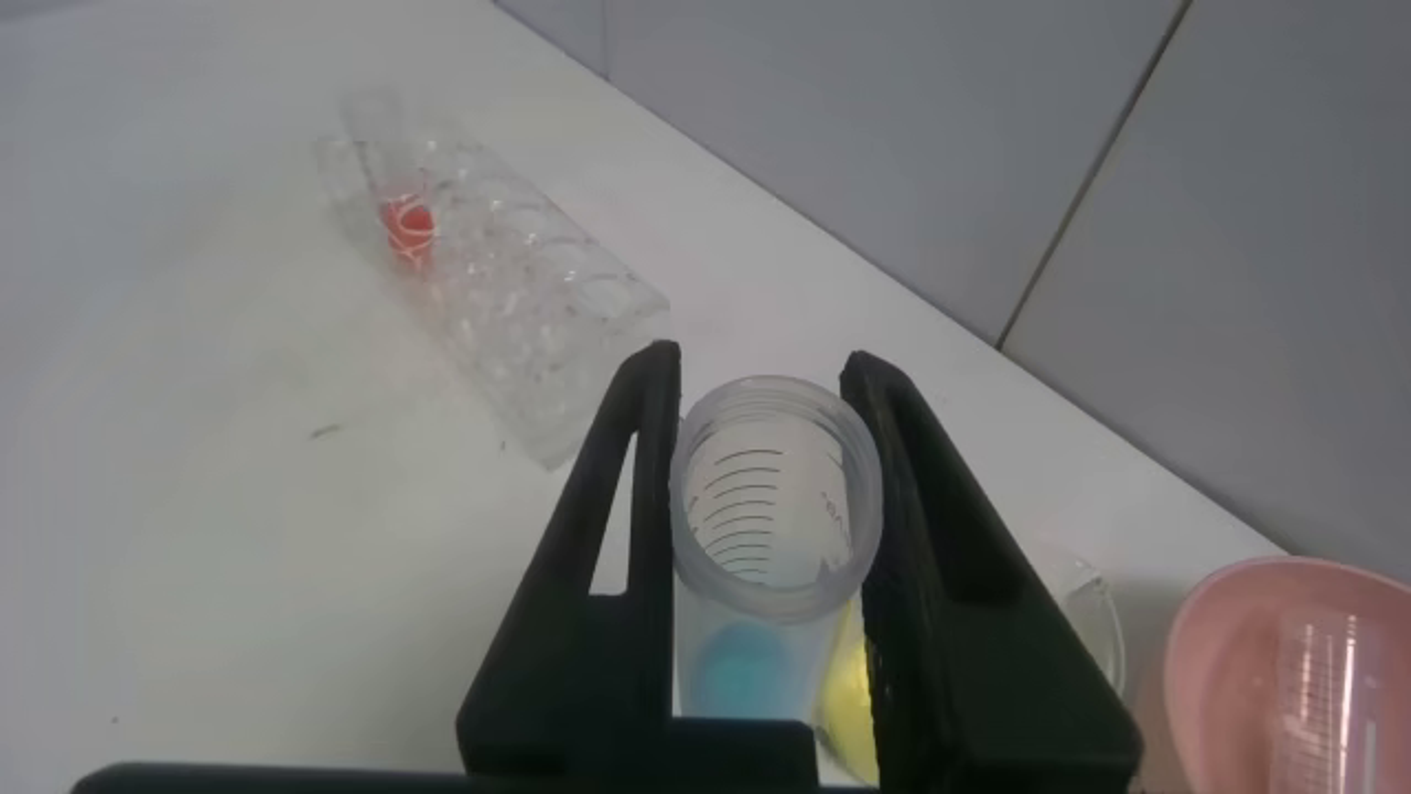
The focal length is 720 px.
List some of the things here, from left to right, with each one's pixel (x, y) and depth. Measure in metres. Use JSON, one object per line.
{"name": "clear plastic tray", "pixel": [521, 298], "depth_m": 0.439}
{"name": "pink bowl", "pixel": [1222, 647], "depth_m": 0.292}

